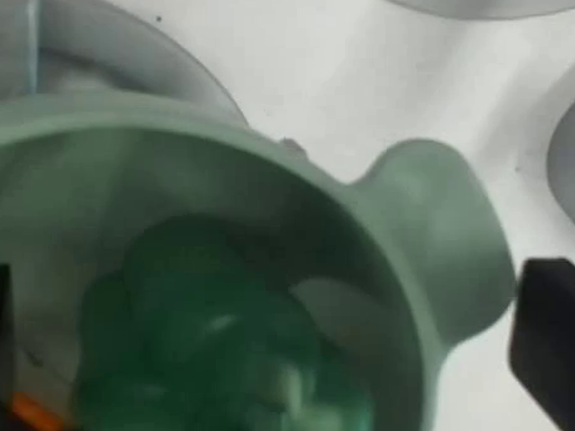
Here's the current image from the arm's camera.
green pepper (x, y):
<192, 353>
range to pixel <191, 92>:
8.1in
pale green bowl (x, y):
<104, 111>
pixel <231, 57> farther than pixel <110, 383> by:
2.3in
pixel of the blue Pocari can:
Blue Pocari can not found
